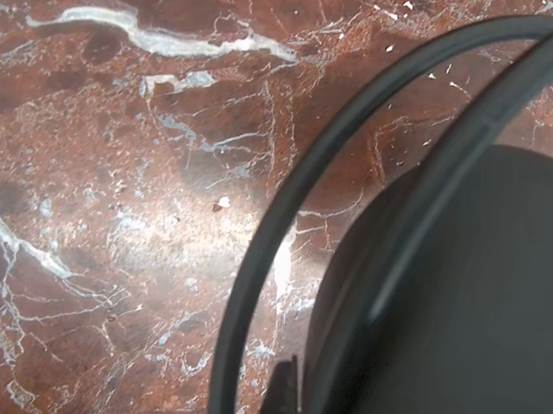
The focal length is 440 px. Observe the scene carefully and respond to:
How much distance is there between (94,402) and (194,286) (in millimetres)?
83

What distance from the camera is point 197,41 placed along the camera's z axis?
0.219 m

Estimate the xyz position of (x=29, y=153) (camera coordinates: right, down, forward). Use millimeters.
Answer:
(-118, -26, 222)

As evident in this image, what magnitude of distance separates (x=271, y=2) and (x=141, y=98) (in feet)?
0.266

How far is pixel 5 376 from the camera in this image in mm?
260

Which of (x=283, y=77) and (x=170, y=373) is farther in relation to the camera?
(x=170, y=373)

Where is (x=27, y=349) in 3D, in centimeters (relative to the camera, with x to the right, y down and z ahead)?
(-13.0, 6.8, 25.7)

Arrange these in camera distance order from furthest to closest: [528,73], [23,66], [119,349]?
[119,349]
[23,66]
[528,73]

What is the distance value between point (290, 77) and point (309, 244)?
0.317 ft

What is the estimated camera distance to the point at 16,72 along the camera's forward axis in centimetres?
20.7

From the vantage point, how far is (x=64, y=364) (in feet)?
0.870

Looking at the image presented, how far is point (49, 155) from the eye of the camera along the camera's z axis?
8.82 inches

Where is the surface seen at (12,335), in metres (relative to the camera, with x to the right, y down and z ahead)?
(-0.136, 0.060, 0.252)

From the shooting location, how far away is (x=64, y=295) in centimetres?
25.1

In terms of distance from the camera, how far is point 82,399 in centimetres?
27.5

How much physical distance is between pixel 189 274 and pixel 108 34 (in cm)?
12.8

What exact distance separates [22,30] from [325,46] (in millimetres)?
146

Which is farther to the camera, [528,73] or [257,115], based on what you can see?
[257,115]

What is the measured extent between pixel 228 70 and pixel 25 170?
108mm

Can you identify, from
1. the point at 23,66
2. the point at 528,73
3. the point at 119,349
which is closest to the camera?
the point at 528,73

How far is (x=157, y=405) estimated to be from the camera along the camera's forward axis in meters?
0.289

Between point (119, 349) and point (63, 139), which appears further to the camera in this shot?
point (119, 349)

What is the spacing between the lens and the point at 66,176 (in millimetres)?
229
